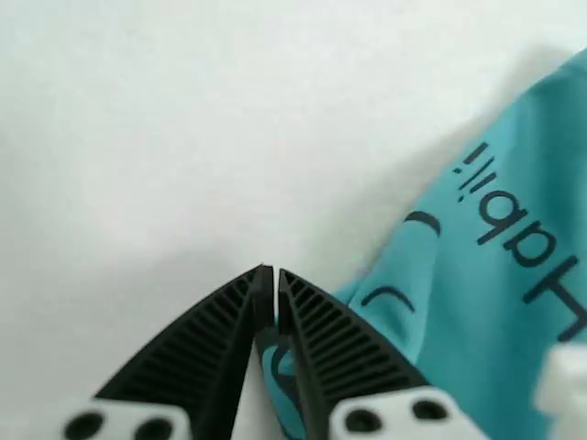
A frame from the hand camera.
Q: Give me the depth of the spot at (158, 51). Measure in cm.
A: I'd estimate 15.0 cm.
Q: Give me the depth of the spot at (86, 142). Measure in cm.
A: I'd estimate 15.1 cm.
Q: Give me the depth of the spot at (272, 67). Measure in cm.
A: I'd estimate 15.0 cm.
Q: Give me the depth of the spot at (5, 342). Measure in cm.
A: I'd estimate 15.1 cm.
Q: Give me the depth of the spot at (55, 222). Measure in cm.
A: I'd estimate 15.1 cm.
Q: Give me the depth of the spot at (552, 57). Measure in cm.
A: I'd estimate 14.9 cm.
